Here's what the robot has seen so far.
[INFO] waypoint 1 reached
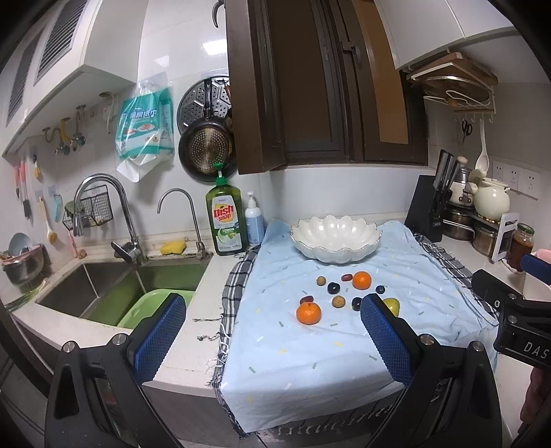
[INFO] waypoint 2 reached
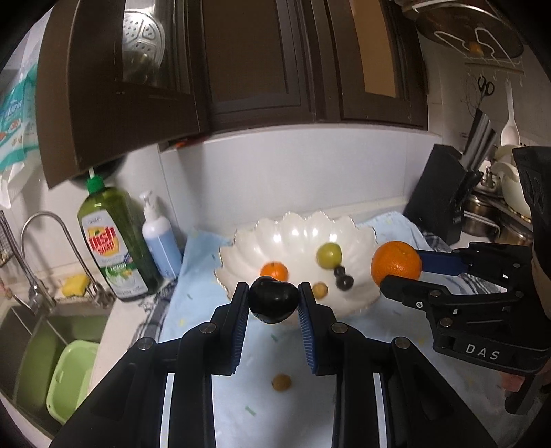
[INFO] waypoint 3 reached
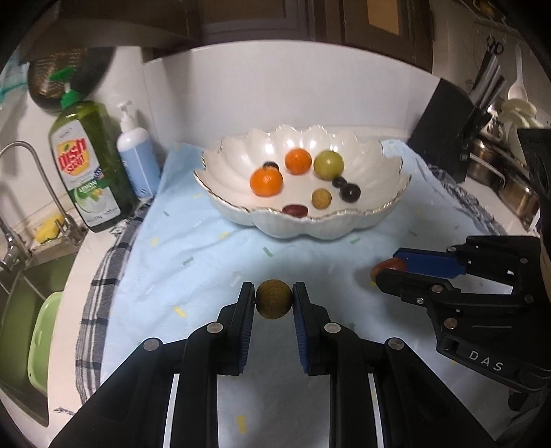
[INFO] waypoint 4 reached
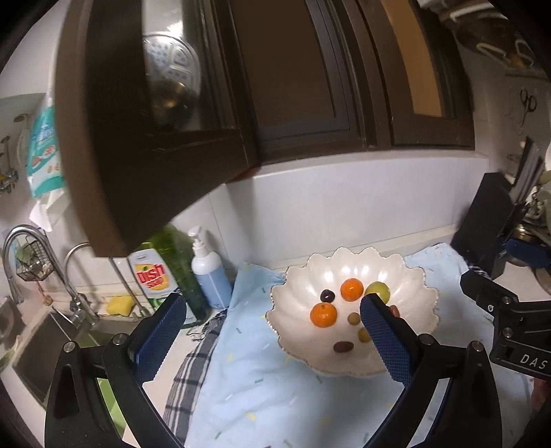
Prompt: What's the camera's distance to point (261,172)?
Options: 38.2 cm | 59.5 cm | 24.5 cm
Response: 38.2 cm

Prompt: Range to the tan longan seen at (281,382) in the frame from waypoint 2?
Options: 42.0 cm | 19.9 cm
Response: 19.9 cm

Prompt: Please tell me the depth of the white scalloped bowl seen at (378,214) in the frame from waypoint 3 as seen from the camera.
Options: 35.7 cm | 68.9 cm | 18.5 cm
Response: 18.5 cm

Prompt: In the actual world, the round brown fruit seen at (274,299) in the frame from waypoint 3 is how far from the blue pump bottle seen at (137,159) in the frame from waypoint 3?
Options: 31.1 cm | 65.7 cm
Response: 31.1 cm

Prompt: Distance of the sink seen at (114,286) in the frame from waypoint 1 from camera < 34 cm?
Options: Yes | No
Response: No

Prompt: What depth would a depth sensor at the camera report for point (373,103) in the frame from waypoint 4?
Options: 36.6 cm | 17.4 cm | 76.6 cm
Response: 36.6 cm

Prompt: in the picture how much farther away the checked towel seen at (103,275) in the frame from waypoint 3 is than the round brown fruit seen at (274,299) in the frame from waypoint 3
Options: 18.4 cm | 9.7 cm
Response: 9.7 cm

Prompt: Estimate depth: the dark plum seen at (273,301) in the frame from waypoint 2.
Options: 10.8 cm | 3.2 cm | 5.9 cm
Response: 10.8 cm

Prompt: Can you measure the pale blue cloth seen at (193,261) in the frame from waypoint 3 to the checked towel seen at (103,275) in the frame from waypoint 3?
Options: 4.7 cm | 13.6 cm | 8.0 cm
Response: 13.6 cm

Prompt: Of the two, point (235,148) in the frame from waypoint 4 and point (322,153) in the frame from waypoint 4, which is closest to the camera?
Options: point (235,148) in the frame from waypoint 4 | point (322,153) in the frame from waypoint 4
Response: point (235,148) in the frame from waypoint 4

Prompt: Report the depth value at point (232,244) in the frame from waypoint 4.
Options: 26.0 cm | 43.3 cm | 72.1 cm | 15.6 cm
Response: 43.3 cm

